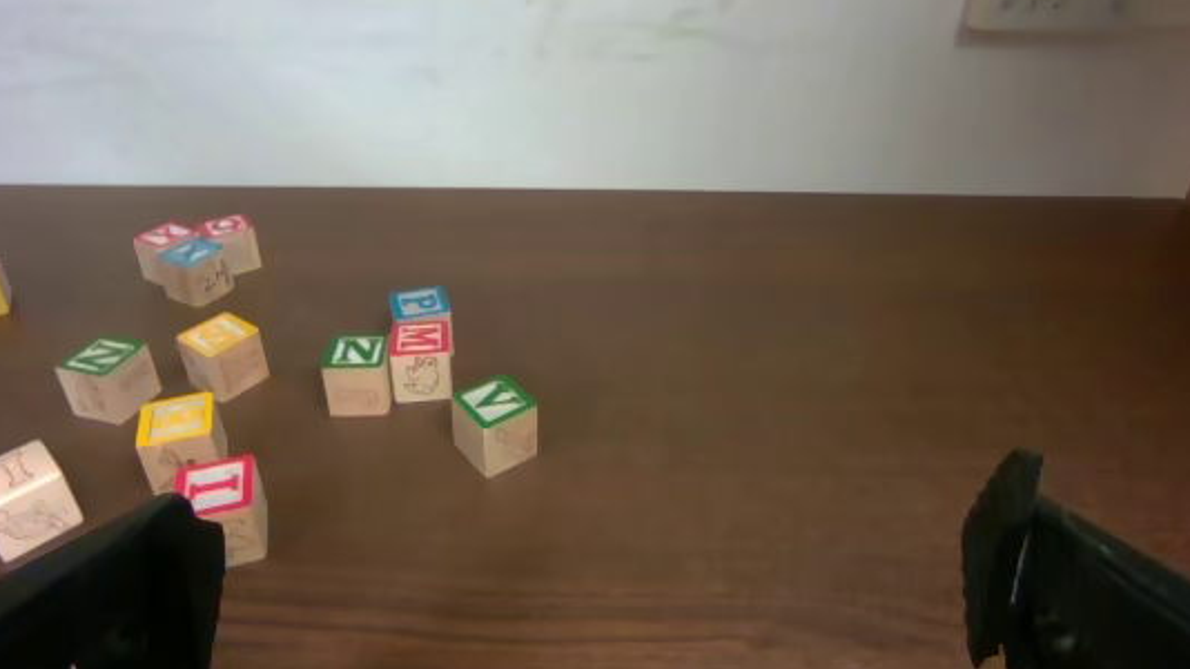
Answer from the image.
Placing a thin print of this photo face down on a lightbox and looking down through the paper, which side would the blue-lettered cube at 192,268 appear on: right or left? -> Right.
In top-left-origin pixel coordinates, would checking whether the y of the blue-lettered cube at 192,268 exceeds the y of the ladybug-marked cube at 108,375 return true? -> No.
